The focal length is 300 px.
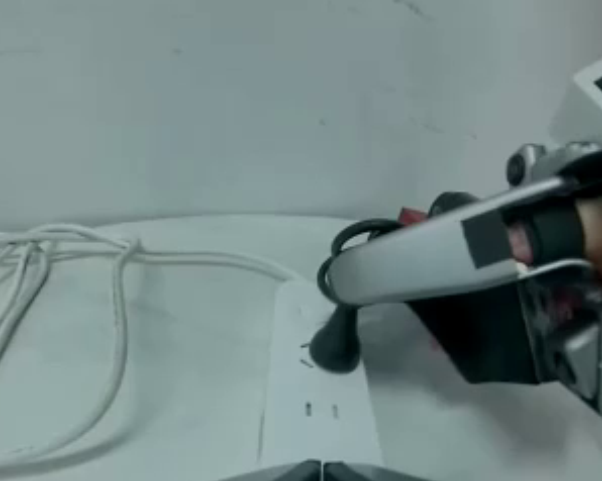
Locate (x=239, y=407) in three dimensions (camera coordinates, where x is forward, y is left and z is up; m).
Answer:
(0.150, 0.035, -0.091)

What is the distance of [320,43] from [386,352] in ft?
1.142

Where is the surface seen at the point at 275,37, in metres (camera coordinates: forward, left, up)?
(0.322, 0.028, 0.225)

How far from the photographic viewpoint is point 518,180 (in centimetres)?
14.8

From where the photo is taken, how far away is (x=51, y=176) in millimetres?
263

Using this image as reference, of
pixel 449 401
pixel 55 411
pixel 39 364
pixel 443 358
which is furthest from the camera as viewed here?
pixel 443 358

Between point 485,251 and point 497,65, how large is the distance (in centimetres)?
60.7

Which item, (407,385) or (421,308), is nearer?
(421,308)

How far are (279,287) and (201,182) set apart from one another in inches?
6.88

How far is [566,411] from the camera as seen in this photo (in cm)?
18.2

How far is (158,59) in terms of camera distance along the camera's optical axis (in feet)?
0.908

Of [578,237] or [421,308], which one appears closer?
[578,237]

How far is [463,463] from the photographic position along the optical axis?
0.433 ft

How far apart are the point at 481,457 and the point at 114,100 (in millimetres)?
418

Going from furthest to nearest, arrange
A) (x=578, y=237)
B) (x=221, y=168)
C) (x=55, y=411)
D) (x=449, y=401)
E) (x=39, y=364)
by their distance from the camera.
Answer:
(x=221, y=168), (x=449, y=401), (x=39, y=364), (x=55, y=411), (x=578, y=237)

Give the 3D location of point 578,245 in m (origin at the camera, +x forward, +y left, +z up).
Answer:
(0.093, -0.105, 0.004)

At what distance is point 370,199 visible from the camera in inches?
19.63

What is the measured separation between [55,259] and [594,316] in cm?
36.2

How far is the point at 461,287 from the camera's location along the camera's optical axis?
0.103m

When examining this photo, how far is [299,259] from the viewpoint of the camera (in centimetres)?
31.7

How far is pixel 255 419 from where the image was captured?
14.6cm

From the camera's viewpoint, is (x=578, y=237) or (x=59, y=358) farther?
(x=59, y=358)

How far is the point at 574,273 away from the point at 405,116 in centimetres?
41.9
